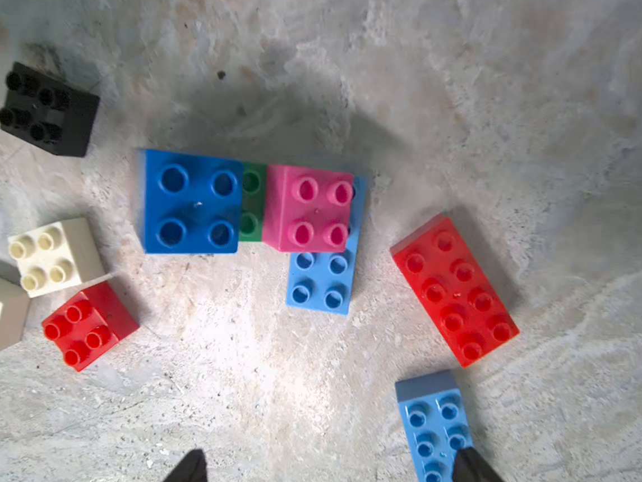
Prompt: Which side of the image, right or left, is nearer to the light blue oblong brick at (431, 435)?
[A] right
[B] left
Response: A

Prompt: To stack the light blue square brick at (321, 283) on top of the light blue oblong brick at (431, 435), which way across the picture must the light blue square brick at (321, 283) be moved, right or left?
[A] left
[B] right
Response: B

